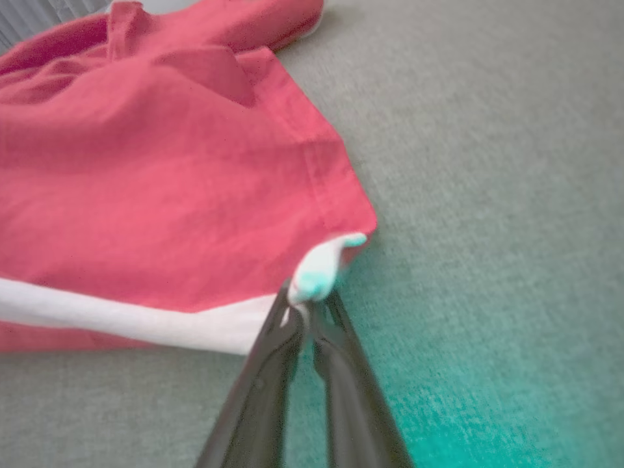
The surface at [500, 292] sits 10.1 cm from the camera.
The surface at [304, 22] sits 21.0 cm from the camera.
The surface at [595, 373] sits 8.5 cm from the camera.
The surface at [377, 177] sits 13.4 cm from the camera.
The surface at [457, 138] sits 13.7 cm from the camera.
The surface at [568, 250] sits 10.4 cm from the camera.
